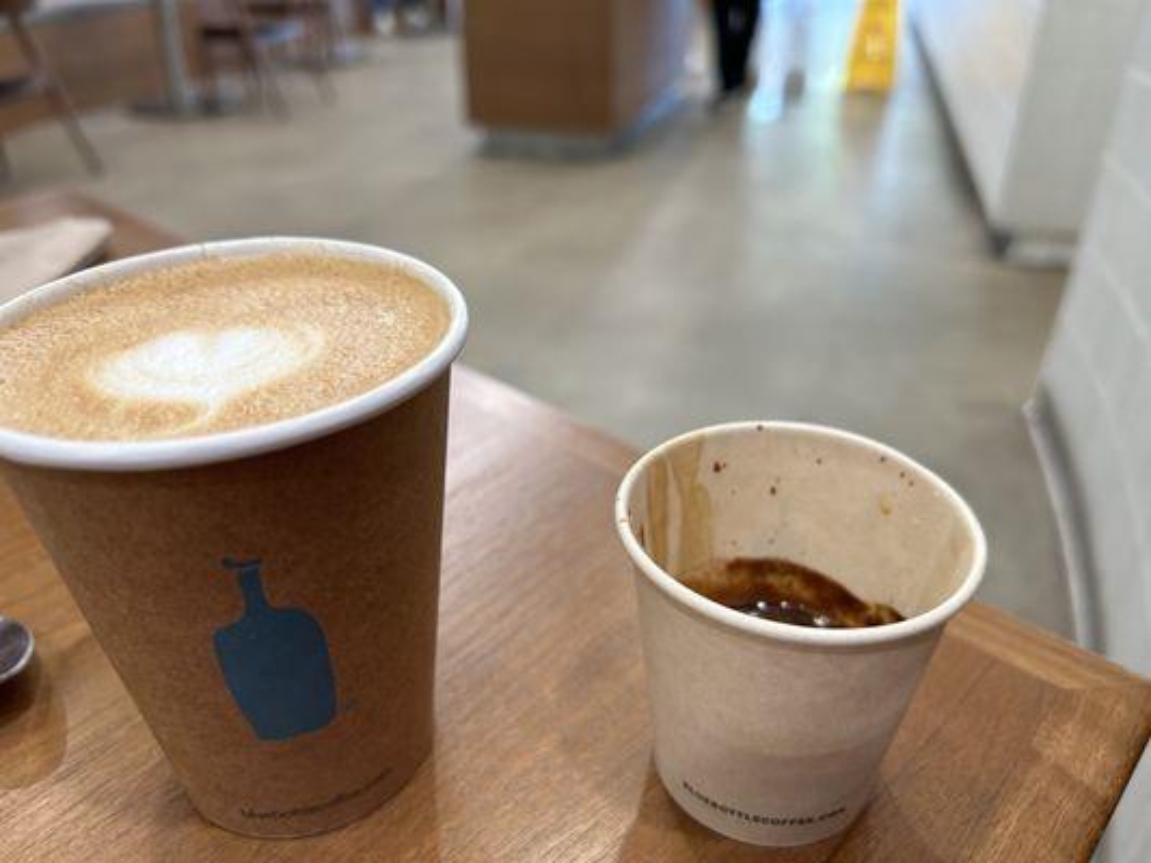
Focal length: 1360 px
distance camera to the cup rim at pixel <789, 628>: 22.8 cm.
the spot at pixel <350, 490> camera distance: 22.7 cm.
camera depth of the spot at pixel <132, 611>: 23.1 cm.
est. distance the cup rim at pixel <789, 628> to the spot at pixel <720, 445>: 5.9 cm.
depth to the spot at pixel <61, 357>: 24.6 cm.
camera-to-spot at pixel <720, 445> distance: 27.9 cm.
